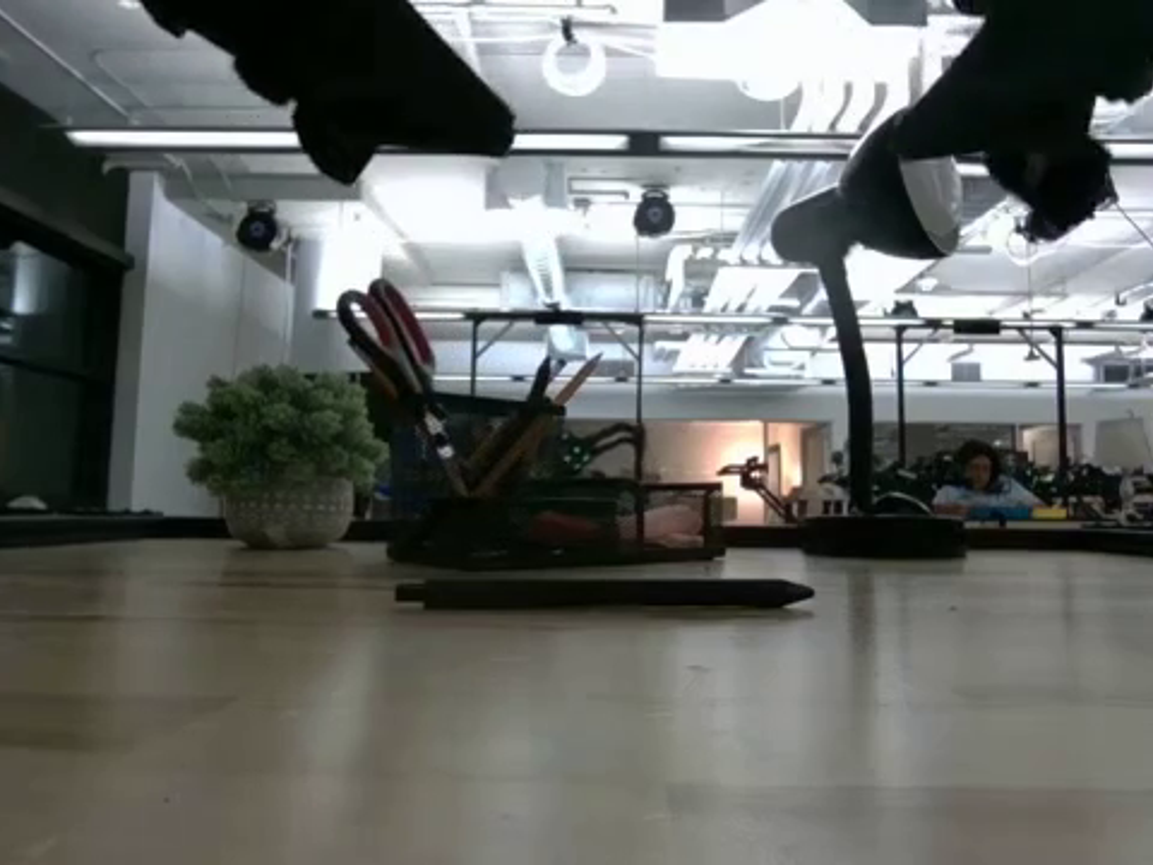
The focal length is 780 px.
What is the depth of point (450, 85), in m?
0.286
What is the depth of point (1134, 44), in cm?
31.6
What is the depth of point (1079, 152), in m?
0.376
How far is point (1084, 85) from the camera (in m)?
0.340
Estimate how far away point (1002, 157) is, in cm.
41.6
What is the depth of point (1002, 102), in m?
0.316
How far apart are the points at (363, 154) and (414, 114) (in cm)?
10.9
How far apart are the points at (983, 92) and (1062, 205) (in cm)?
9.9
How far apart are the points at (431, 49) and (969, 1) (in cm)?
27.0
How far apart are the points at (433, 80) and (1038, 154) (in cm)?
29.4
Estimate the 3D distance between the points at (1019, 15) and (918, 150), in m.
0.062
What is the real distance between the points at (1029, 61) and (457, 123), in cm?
22.5
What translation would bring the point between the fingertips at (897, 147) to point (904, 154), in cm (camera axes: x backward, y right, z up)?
0.2, 0.2, -0.4
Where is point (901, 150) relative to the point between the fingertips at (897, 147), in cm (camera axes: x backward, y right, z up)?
0.5, 0.0, -0.3
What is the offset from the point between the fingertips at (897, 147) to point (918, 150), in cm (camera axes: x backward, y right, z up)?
0.4, 0.8, -0.2
